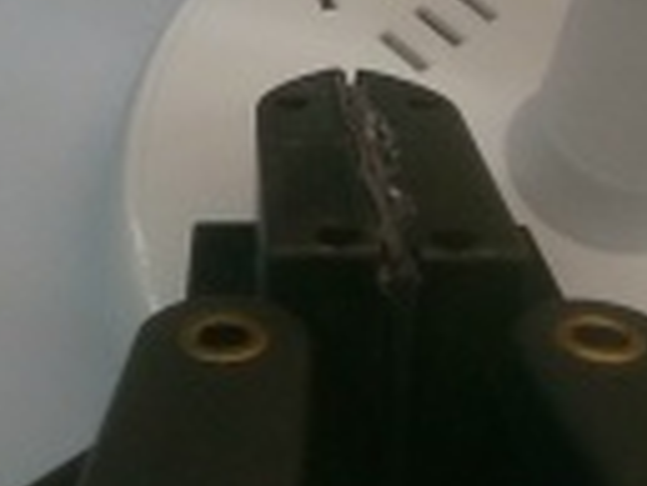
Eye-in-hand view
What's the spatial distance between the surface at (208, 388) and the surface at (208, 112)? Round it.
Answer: That's roughly 7 cm.
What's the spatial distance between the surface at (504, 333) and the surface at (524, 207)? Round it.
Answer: That's roughly 5 cm.
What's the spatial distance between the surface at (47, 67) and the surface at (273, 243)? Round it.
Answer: That's roughly 11 cm.
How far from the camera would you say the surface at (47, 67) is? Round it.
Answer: The camera is 17 cm from the surface at (47, 67).
